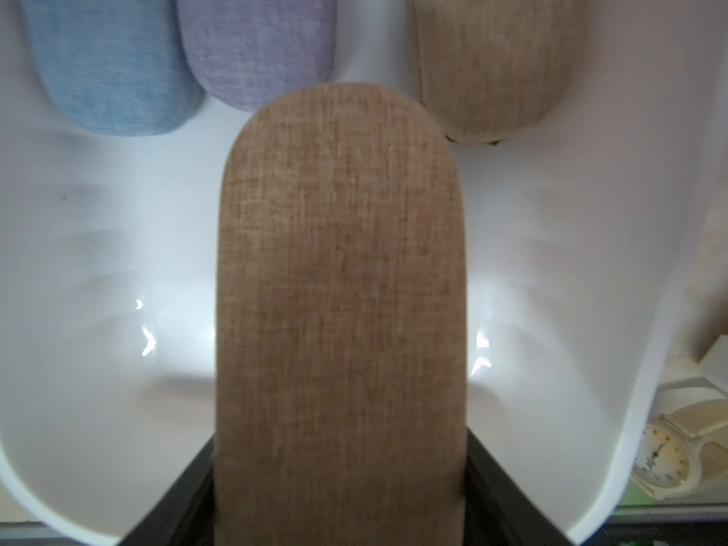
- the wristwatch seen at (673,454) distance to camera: 18 centimetres
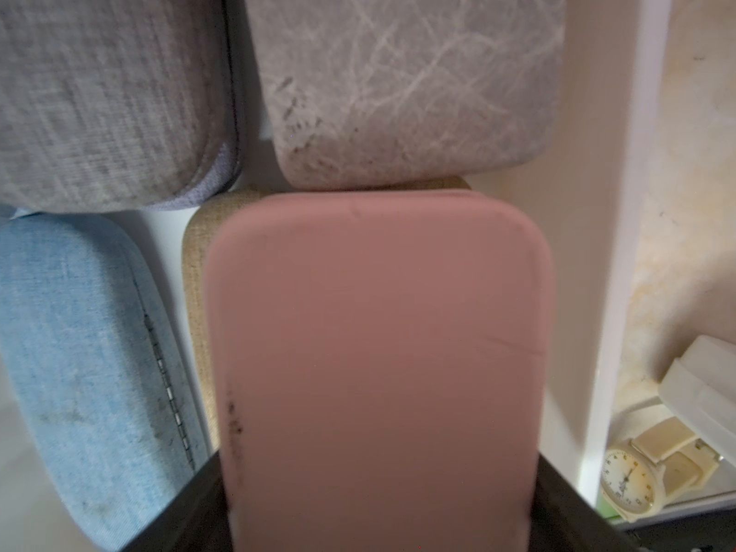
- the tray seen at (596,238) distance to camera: 9 centimetres
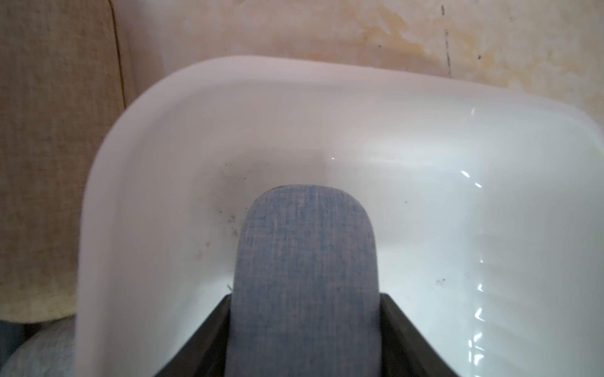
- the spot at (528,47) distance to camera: 20 centimetres
